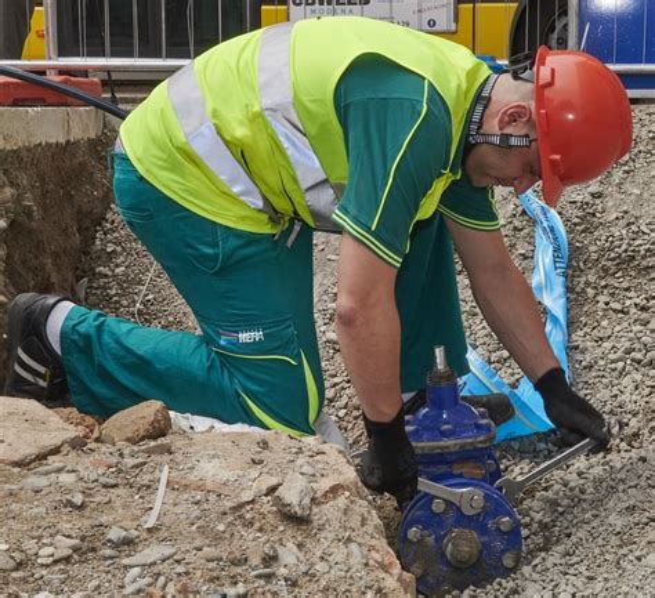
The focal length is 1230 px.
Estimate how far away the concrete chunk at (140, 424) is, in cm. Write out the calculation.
Endpoints: (99, 432), (170, 417)
Real size ≈ 17.7 cm
Apparent size = sqrt((170 - 99)^2 + (432 - 417)^2) = 73 px
Depth = focal length * real size / apparent size = 1230 * 17.7 / 73 = 298.2 cm
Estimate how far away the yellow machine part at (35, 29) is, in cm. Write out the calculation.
Endpoints: (34, 6), (34, 60)
Real size ≈ 37.9 cm
Apparent size = 60 - 6 = 54 px
Depth = focal length * real size / apparent size = 1230 * 37.9 / 54 = 863.3 cm
